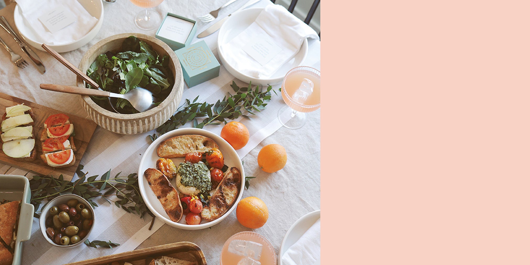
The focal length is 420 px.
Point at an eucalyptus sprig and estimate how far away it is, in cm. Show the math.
Position in the image: (91, 190)
Opposite edges: (29, 186), (140, 194)
Span in the image = √((140 − 29)² + (194 − 186)²) = 111 px
True span ≈ 25.2 cm
Distance = focal length × true span ÷ span in the image = 420 × 25.2 ÷ 111 = 95.4 cm
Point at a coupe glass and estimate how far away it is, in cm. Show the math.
Position in the image: (299, 96)
Opposite edges: (289, 128), (308, 66)
Span in the image = √((308 − 289)² + (128 − 66)²) = 65 px
True span ≈ 16.6 cm
Distance = focal length × true span ÷ span in the image = 420 × 16.6 ÷ 65 = 107.3 cm
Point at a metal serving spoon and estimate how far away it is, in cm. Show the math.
Position in the image: (131, 96)
Opposite edges: (40, 84), (153, 99)
Span in the image = √((153 − 40)² + (99 − 84)²) = 114 px
True span ≈ 26.1 cm
Distance = focal length × true span ÷ span in the image = 420 × 26.1 ÷ 114 = 96.2 cm
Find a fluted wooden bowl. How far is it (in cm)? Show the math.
Position in the image: (133, 119)
Opposite edges: (111, 36), (149, 130)
Span in the image = √((149 − 111)² + (130 − 36)²) = 101 px
True span ≈ 23.1 cm
Distance = focal length × true span ÷ span in the image = 420 × 23.1 ÷ 101 = 96.1 cm
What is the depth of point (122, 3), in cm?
123.5
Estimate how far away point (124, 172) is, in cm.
100.8
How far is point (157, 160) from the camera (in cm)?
98.6
